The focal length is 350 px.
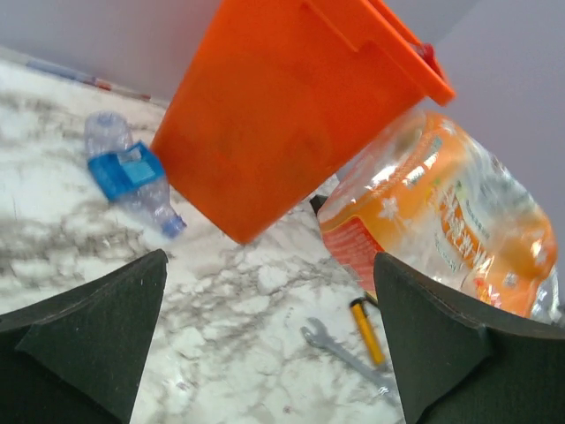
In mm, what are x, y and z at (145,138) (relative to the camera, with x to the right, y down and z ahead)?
(-239, -133, 587)

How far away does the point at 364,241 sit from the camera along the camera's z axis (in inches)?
7.32

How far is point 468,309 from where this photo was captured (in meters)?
0.085

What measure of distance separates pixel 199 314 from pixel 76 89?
412 millimetres

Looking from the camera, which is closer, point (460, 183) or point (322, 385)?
point (460, 183)

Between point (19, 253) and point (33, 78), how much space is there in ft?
0.986

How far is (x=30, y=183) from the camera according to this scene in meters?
0.417

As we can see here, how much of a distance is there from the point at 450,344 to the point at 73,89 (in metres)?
0.645

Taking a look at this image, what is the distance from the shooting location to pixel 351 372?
57.3 cm

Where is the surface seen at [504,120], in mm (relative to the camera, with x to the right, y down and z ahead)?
(462, -202, 722)

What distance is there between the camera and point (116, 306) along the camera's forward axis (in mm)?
104

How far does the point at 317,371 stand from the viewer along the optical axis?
0.530m

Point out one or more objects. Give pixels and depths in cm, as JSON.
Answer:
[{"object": "bin", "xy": [282, 106], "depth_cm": 42.7}, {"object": "steel wrench", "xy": [340, 349], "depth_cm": 58.2}]

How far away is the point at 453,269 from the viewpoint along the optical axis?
205 mm

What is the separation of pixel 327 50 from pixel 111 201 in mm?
342

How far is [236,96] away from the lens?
17.41 inches

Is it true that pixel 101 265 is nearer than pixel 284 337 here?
Yes
